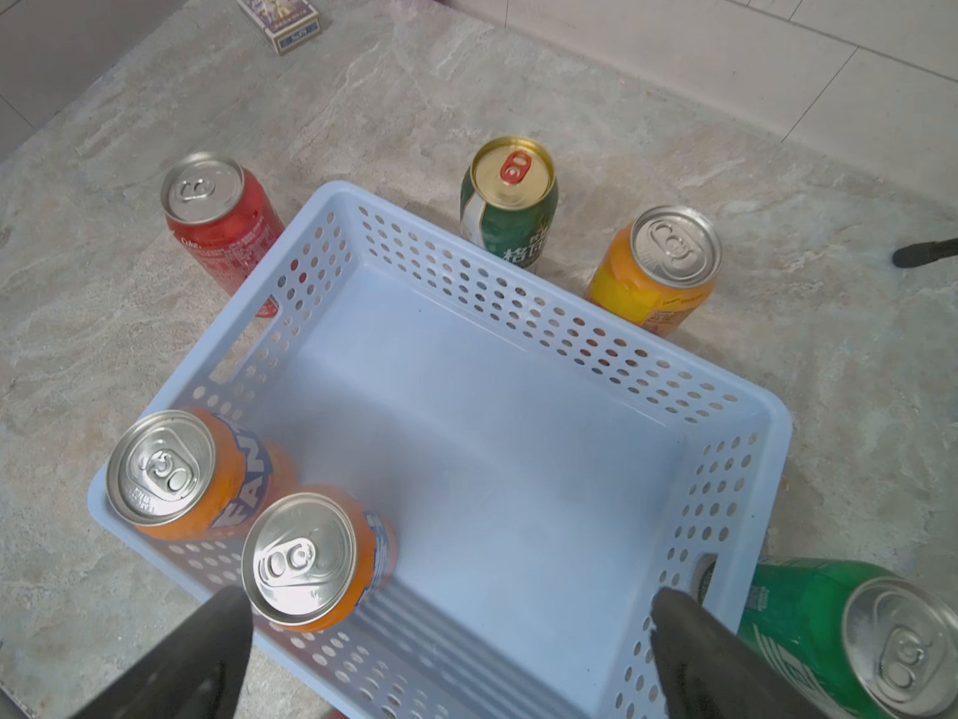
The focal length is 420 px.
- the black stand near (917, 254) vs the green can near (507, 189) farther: the black stand
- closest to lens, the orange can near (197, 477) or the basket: the orange can
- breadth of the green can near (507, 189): 63 mm
